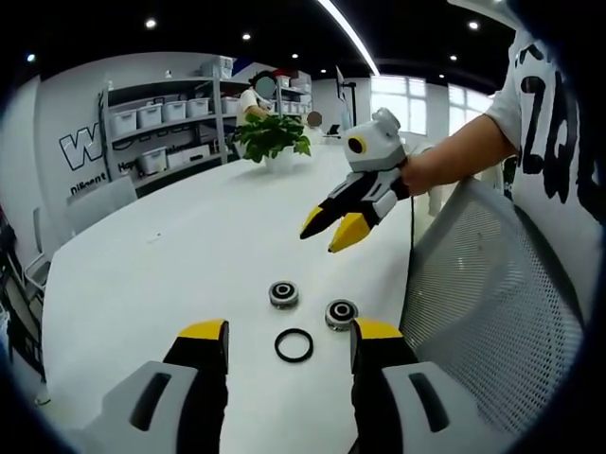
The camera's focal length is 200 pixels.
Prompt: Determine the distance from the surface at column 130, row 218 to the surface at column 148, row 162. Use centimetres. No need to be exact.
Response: 163 centimetres

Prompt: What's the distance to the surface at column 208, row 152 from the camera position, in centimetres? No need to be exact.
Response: 242 centimetres

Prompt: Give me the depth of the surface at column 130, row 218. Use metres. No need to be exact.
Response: 0.61 metres

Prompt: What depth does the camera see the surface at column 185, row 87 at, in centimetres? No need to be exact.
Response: 181 centimetres

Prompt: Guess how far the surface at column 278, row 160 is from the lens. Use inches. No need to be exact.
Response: 36 inches

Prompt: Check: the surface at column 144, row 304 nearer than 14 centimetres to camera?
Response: no

